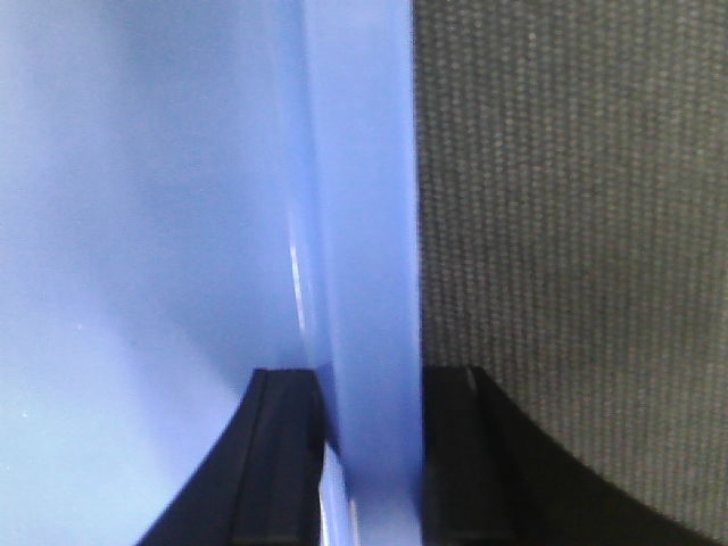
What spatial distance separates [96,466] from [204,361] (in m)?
0.04

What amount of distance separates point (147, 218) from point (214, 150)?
0.02 meters

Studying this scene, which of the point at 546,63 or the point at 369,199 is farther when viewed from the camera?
the point at 546,63

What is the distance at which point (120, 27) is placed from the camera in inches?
3.90

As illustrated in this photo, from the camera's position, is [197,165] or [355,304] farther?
[197,165]

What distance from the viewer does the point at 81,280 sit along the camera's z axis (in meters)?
0.12

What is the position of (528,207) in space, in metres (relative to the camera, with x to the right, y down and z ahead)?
(0.033, -0.009, 0.112)

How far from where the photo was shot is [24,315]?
0.12m

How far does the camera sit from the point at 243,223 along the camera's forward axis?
11.7cm

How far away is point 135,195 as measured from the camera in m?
0.12

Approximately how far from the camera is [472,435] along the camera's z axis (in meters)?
0.09

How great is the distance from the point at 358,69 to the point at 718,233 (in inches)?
3.23

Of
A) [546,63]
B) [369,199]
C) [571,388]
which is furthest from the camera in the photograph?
[571,388]

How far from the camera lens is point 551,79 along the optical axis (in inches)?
4.10

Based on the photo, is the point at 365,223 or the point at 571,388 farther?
the point at 571,388

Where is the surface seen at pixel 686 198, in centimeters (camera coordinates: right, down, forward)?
(6.2, -1.1, 11.0)

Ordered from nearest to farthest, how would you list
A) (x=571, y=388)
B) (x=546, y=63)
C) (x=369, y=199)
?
1. (x=369, y=199)
2. (x=546, y=63)
3. (x=571, y=388)

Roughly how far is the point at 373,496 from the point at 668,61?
9.2 cm

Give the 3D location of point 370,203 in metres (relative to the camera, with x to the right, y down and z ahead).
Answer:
(0.001, -0.007, 0.081)

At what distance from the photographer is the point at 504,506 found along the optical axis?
7.3cm

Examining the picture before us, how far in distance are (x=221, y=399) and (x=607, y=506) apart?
0.09m

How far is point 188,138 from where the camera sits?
0.12 meters

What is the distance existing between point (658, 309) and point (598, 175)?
0.104 ft
